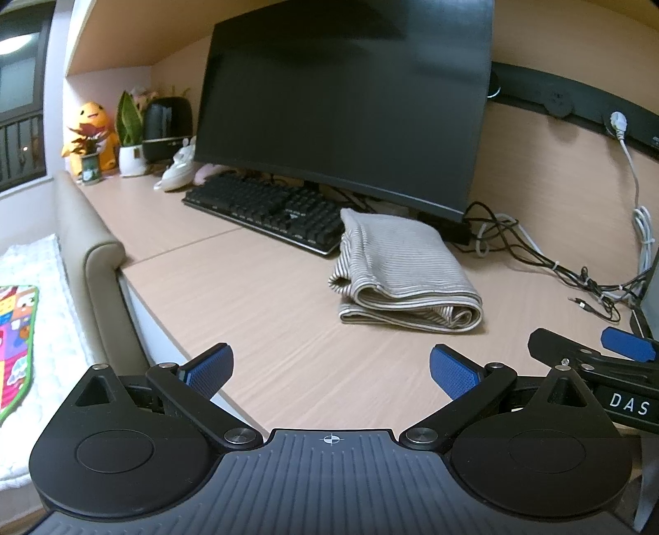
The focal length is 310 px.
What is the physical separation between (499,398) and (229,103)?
2.570 ft

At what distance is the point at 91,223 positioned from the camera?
470mm

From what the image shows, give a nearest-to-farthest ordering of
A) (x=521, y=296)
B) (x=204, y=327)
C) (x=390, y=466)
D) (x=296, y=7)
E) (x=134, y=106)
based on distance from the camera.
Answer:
(x=390, y=466), (x=204, y=327), (x=521, y=296), (x=296, y=7), (x=134, y=106)

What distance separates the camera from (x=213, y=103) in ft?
2.25

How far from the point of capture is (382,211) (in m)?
0.64

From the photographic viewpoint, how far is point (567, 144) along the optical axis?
393mm

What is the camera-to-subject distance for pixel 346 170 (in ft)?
1.61

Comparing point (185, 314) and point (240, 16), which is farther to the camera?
point (240, 16)

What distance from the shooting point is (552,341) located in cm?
13.1

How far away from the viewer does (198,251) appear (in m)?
0.46

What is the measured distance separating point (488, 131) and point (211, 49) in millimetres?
747

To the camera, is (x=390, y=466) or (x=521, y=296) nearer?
(x=390, y=466)

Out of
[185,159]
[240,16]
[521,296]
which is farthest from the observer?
[185,159]

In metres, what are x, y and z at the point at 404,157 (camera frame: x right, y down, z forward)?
(0.108, -0.166, 0.422)

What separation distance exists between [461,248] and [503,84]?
1.073 ft

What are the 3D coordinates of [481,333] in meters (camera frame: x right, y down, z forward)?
(0.172, 0.071, 0.319)

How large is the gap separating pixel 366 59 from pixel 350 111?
0.318 ft

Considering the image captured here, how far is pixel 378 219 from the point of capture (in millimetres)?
403

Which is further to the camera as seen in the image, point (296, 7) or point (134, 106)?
point (134, 106)

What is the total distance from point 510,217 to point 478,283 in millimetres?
162

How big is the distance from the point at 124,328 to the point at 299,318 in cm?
31.8

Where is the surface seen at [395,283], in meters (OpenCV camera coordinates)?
(0.067, 0.013, 0.315)

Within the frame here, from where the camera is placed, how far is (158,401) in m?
0.08
